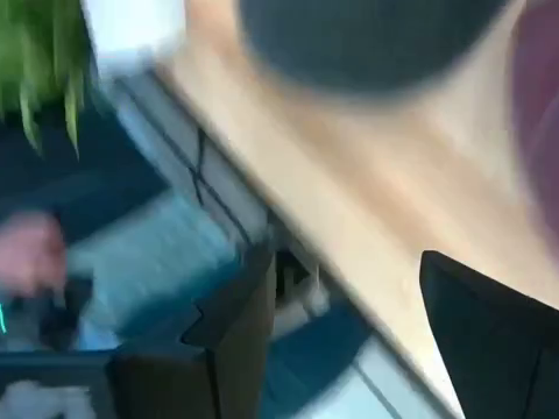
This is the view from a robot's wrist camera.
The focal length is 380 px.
[request] Should the end effector go left or right so it's aligned with the small green spiky plant at column 20, row 45?
[reply] left
[request] Approach-axis distance from fingertips to the small green spiky plant at column 20, row 45, please.
[reply] 0.106 metres
[request] Per the end effector's camera, does it need to go up or down to point at the small green spiky plant at column 20, row 45?
[reply] up
